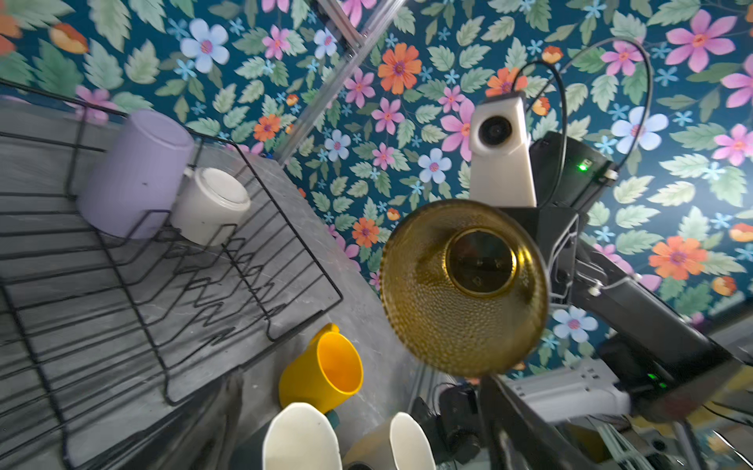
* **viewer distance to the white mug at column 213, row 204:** 358 millimetres
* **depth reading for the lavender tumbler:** 286 millimetres
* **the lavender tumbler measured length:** 146 millimetres
